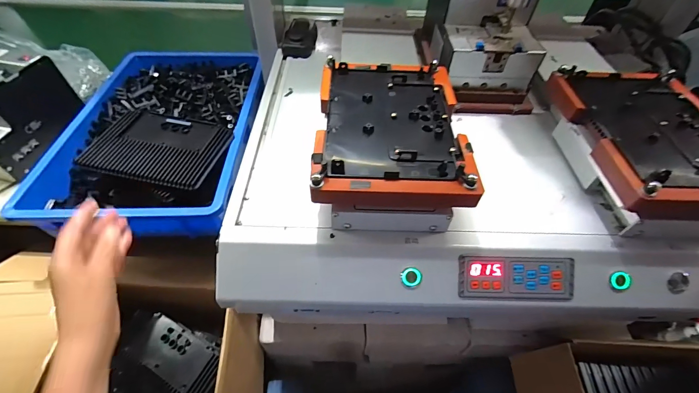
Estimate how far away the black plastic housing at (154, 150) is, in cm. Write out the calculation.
Edges: (75, 162), (232, 133)
True size ≈ 24.6 cm
Apparent size = sqrt((232 - 75)^2 + (162 - 133)^2) = 160 px
Focal length ≈ 320 px
Depth = focal length * true size / apparent size = 320 * 24.6 / 160 = 49.2 cm
